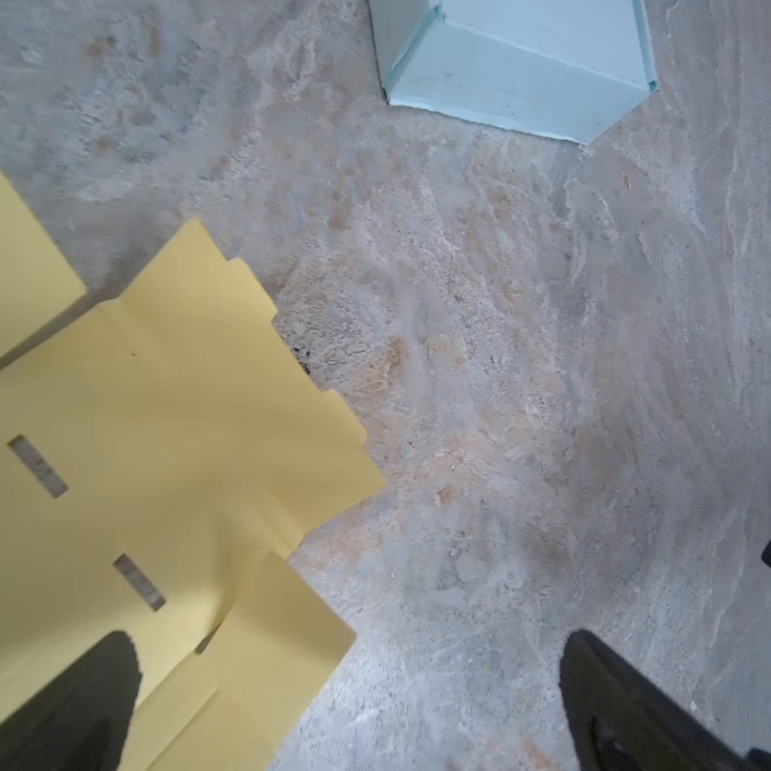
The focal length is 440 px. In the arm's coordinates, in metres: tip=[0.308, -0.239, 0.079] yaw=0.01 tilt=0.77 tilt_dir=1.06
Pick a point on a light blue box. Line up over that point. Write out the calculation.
Light blue box: at (525, 53)
Spot straight below the gripper: (264, 595)
Gap right in the image ≈ 0.104 m
Gap up in the image ≈ 0.213 m
Image right, in the arm's axes = (cos(yaw), sin(yaw)) = (cos(0.01), sin(0.01)) = (1.000, 0.010)
Image up, in the arm's axes = (-sin(yaw), cos(yaw)) = (-0.010, 1.000)
Move = gap right × image right + gap up × image up = 0.104 × (1.000, 0.010) + 0.213 × (-0.010, 1.000) = (0.102, 0.214) m
Goal = tip + move = (0.308, -0.239) + (0.102, 0.214) = (0.410, -0.025) m
Distance to move = √(0.102² + 0.214²) = 0.237 m
Lined up already (within 0.02 m)? 0.237 ≥ 0.02, so no
